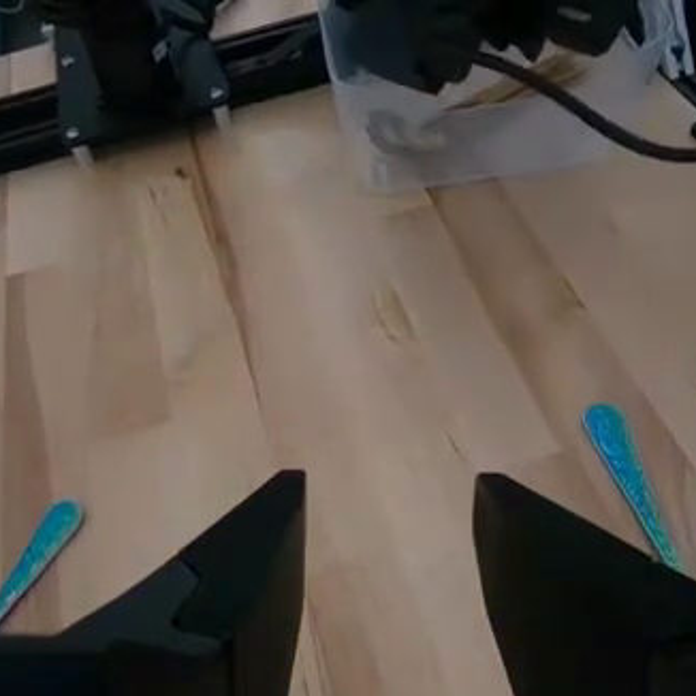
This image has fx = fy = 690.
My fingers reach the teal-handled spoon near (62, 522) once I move 0.147 metres left, 0.121 metres down and 0.199 metres forward.
